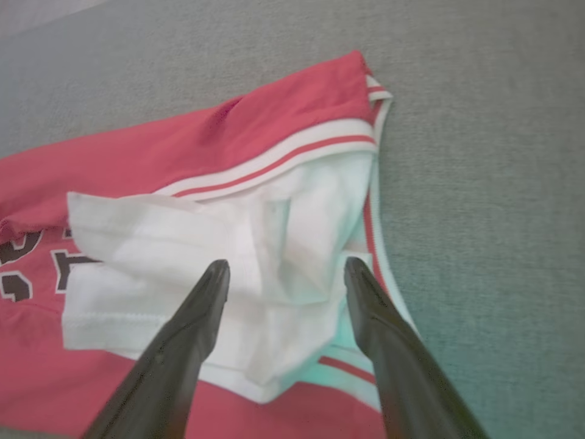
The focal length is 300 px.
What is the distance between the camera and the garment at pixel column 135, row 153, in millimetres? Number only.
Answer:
174
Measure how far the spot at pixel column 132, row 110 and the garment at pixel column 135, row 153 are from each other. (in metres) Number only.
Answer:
0.051
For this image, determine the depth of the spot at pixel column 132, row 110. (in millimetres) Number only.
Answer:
206
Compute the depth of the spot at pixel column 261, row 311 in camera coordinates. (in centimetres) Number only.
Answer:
12.0
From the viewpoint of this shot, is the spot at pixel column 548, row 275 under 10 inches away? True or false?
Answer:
True
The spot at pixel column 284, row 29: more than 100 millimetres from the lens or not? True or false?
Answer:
True
